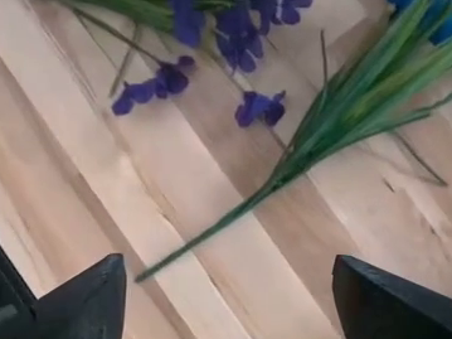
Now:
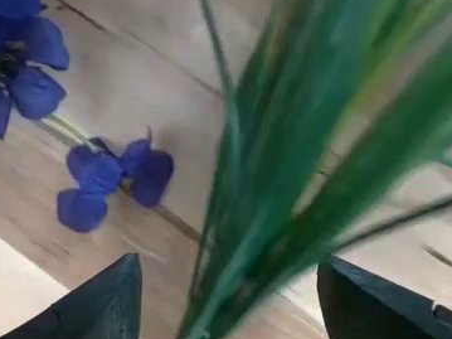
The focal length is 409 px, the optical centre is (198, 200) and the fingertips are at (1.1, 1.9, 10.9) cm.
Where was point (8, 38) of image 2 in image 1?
[243, 40]
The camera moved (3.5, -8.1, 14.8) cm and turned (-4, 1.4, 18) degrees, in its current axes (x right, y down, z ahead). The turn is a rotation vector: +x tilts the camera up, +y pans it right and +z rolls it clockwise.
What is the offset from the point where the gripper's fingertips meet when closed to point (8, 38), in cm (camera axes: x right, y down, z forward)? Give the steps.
In image 1: (243, 40)
Lens distortion: small
With the camera's turn undone = (243, 40) rotated by (4, -1.4, -18) degrees = (177, 2)
Parallax in x = 177 - 8 = 169 px
Pixels from centre = 177 - 198 = -21 px
Depth = (focal length * move right - pixels from centre * move ahead) / parallax = (409 * 3.5 - (-21) * 14.8) / 169 = (1431.5 - (-310.8)) / 169 = 1742.3 / 169 = 10.3 cm
Right of the camera = (x - centre x) * depth / focal length = (8 - 198) * 10.3 / 409 = -4.8 cm
Down from the camera = (y - centre y) * depth / focal length = (38 - 200) * 10.3 / 409 = -4.1 cm
Offset = (right, down, depth) - fingertips = (-4.8, -4.1, 10.3) - (1.1, 1.9, 10.9) = (-5.9, -6.0, -0.6) cm
Is that point where the fingertips would close? no
